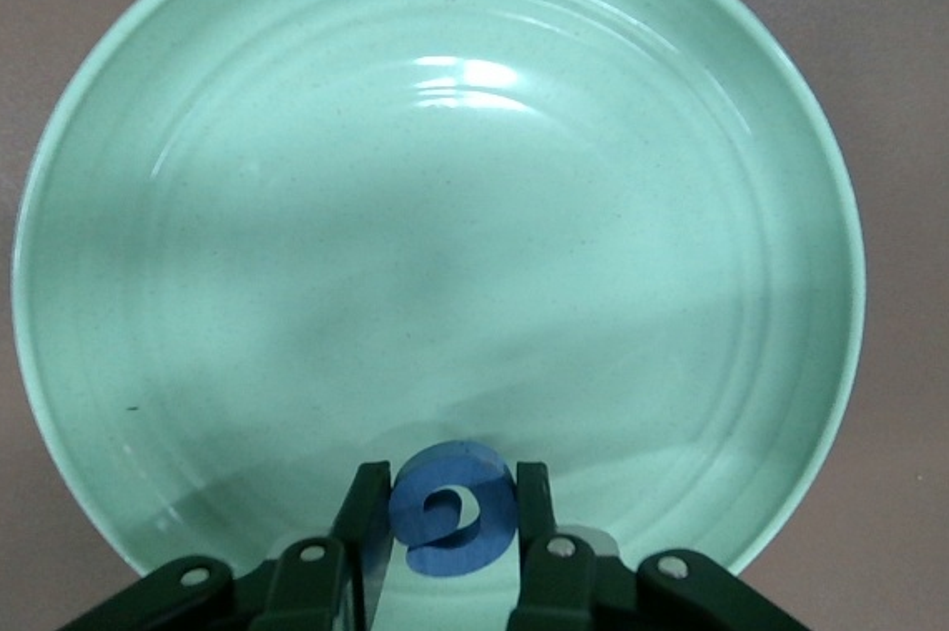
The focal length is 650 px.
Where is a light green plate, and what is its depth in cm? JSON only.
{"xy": [442, 161], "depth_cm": 16.1}
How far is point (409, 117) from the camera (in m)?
0.158
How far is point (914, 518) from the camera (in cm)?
19.8
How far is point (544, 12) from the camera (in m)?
0.149
